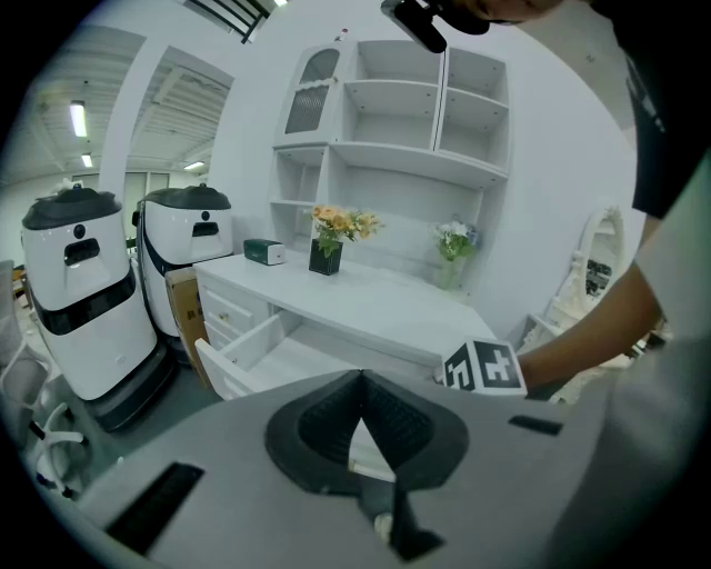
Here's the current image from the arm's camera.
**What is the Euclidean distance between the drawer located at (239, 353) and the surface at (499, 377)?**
41.2 cm

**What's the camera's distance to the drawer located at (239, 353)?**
28.4 cm

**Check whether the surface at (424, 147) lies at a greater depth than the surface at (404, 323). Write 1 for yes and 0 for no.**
1

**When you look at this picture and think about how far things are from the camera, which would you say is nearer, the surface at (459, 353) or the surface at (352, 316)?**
the surface at (459, 353)

